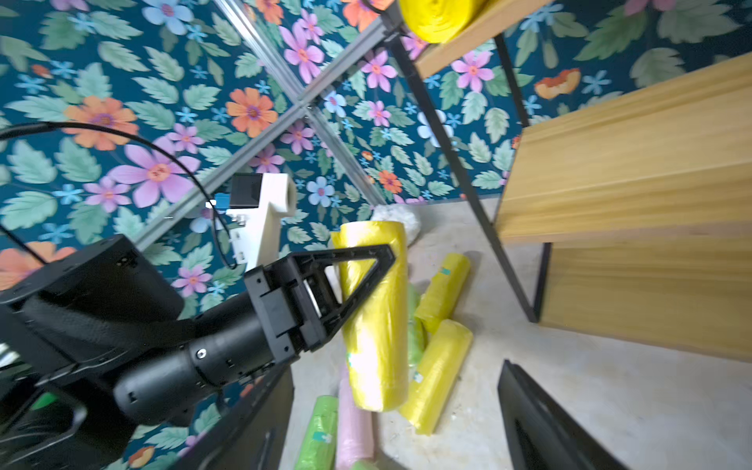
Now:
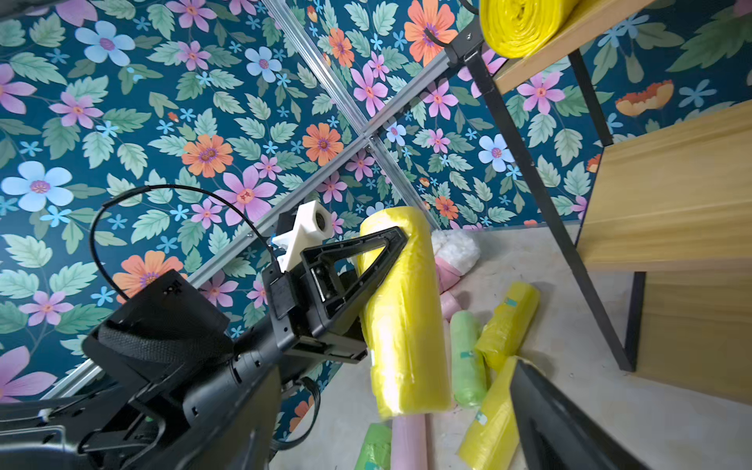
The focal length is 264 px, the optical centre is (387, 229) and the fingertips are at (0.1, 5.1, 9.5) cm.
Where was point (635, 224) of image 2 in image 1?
[541, 201]
